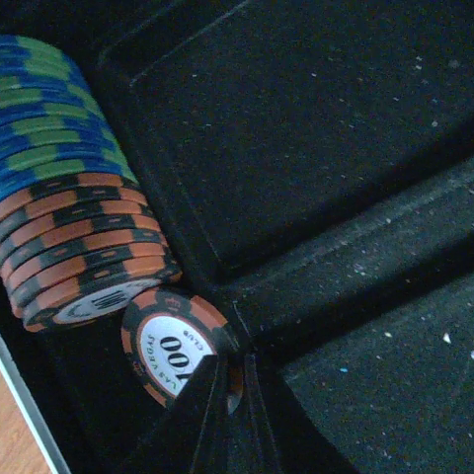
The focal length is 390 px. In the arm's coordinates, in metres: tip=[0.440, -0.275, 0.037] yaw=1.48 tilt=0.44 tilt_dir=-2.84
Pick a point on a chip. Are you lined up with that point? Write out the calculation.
Chip: at (171, 328)
Where the gripper would land: (237, 378)
Gap right in the picture: about -0.018 m
Gap up in the picture: about 0.011 m
Picture right, in the arm's axes = (cos(yaw), sin(yaw)) = (cos(1.48), sin(1.48)) = (0.091, 0.996)
Picture up, in the arm's axes = (-sin(yaw), cos(yaw)) = (-0.996, 0.091)
Move = gap right * picture right + gap up * picture up = -0.018 * (0.091, 0.996) + 0.011 * (-0.996, 0.091) = (-0.013, -0.017) m
New position = tip + move = (0.440, -0.275) + (-0.013, -0.017) = (0.427, -0.292) m
Length of the move = sqrt((-0.013)^2 + (-0.017)^2) = 0.021 m
Lined up (within 0.02 m)? 0.021 >= 0.02, so no
